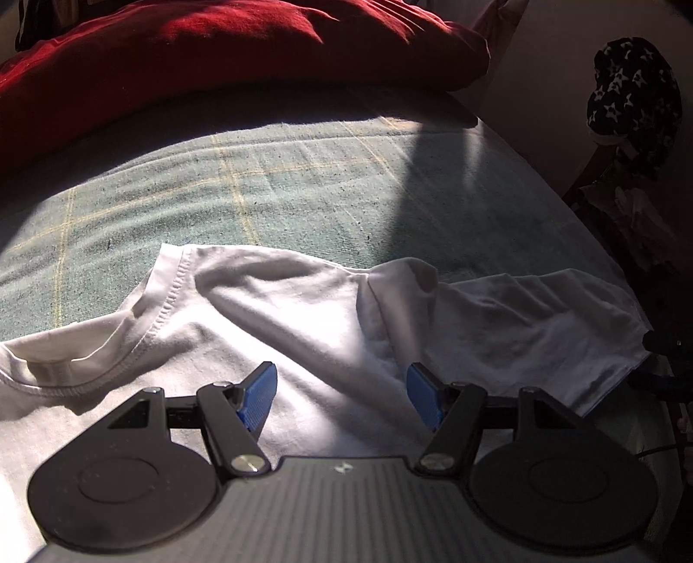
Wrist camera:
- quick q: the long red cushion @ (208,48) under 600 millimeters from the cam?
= yes
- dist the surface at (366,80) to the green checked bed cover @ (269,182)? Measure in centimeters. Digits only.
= 29.3
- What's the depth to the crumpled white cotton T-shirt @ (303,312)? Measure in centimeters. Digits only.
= 20.3
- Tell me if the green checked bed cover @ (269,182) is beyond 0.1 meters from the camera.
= yes
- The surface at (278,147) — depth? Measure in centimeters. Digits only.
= 29.4
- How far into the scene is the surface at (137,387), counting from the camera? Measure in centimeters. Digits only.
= 15.3
